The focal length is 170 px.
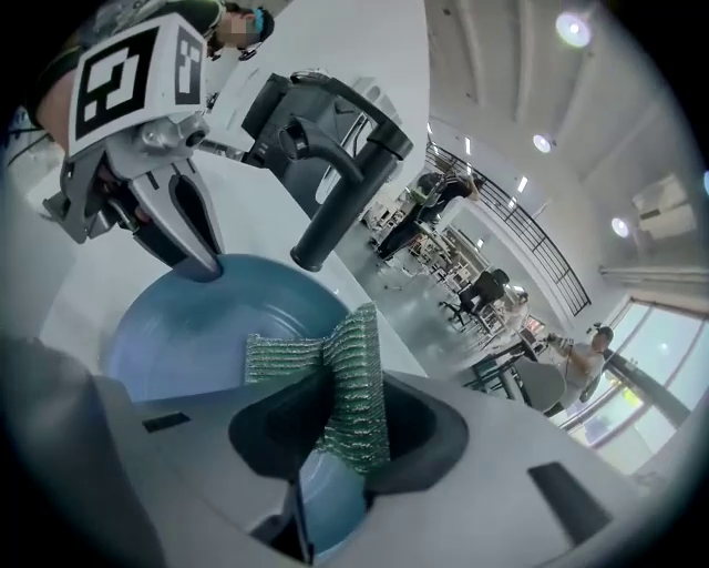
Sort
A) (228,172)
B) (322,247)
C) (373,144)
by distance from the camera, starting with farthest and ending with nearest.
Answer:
(228,172)
(322,247)
(373,144)

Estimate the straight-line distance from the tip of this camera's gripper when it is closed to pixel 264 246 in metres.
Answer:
0.164

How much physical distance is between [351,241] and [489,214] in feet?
15.892

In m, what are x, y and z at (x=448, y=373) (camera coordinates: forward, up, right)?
(1.292, -0.798, 0.889)

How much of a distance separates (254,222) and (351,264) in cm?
130.7

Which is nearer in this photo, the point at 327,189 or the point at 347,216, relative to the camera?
the point at 347,216

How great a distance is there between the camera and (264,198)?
0.844 feet

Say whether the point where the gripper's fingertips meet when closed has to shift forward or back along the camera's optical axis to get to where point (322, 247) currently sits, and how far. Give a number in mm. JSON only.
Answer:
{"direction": "forward", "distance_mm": 71}

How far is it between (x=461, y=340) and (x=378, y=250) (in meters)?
1.864

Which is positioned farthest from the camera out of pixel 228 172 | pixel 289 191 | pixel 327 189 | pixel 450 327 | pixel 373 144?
pixel 450 327

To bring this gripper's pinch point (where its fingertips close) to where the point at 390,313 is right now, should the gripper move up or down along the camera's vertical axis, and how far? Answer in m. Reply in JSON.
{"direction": "down", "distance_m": 0.175}

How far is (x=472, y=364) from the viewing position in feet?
6.107

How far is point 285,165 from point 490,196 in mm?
6242

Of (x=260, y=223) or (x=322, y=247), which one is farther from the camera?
(x=260, y=223)

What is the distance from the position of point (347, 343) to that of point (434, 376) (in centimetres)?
141.4

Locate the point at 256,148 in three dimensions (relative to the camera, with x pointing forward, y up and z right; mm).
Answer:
(883, 970, -663)

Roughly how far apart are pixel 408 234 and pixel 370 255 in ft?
1.687

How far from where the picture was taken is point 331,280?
0.211 meters

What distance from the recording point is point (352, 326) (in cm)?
8.7

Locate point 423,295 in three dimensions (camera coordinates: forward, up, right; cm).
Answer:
(241.3, -15.2, 111.3)

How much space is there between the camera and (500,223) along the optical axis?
374.5 cm

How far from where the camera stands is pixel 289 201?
29.2 cm

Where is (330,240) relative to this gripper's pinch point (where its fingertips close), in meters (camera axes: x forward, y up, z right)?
(0.067, 0.102, -0.014)

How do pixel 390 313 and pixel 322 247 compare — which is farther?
pixel 390 313

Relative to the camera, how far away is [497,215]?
12.368 ft

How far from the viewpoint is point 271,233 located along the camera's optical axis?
21.1 cm

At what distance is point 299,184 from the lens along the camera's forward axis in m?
1.025
